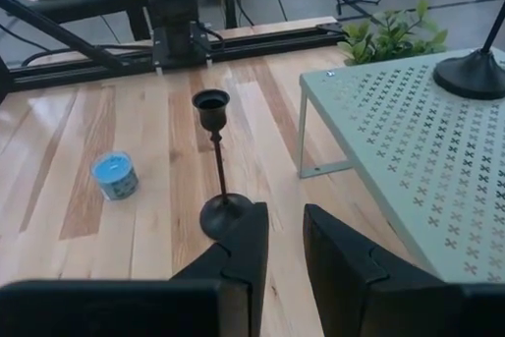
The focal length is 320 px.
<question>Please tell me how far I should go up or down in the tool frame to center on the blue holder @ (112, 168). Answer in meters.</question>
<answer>Move 0.10 m down.</answer>
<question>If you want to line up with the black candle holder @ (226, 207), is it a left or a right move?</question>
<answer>Hmm, left.</answer>
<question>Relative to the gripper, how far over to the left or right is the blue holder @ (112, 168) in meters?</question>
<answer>It comes to 0.20 m left.</answer>
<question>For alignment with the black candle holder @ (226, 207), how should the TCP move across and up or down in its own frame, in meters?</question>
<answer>Go 0.05 m left and 0.13 m down.</answer>
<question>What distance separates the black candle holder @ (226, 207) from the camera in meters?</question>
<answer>About 0.38 m.</answer>
